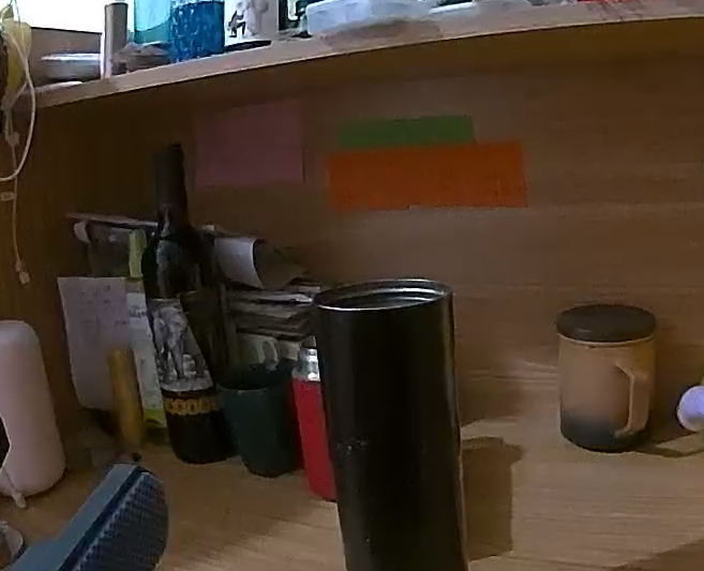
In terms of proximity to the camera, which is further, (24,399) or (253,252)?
(253,252)

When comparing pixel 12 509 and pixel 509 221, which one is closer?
pixel 12 509

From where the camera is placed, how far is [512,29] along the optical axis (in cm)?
38.1

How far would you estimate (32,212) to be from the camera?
63.9cm

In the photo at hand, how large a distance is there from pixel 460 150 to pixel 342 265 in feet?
0.590

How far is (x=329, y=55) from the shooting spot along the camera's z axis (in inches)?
17.27

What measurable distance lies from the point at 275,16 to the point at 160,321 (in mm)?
282

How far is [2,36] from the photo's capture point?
55.1cm

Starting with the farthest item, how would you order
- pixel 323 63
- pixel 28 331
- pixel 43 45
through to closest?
pixel 43 45 > pixel 28 331 > pixel 323 63

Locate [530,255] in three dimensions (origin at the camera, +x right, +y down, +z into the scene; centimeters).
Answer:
(17.3, -2.9, 62.4)

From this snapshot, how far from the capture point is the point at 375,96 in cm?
65.9

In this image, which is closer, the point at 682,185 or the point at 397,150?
the point at 682,185

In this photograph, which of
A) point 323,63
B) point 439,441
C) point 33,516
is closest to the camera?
point 439,441

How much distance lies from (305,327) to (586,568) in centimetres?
34.3

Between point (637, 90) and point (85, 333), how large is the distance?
607mm

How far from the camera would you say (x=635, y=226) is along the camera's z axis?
1.883 ft

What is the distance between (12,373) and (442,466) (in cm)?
41.7

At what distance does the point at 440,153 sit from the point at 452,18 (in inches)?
9.95

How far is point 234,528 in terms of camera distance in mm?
490

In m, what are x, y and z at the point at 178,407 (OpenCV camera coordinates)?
(-0.163, 0.112, 0.596)

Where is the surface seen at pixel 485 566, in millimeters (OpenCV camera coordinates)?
(86, 190, 411)

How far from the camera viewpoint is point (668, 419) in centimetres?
58.7

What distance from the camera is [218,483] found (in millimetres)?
566
